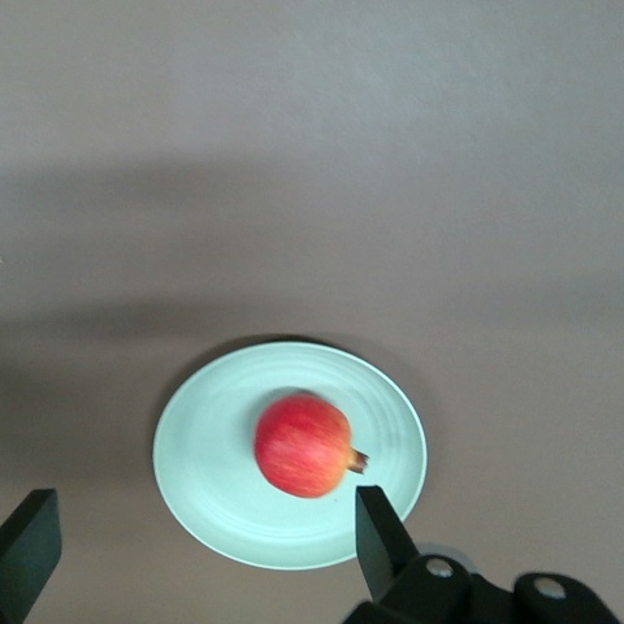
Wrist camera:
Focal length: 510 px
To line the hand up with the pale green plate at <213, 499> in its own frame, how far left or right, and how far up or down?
1.1 centimetres to the left, 14.0 centimetres down
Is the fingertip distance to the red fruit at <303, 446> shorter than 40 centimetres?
yes
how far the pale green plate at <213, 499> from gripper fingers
30.7 centimetres
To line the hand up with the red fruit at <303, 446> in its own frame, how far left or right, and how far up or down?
5.7 centimetres to the right, 5.8 centimetres down
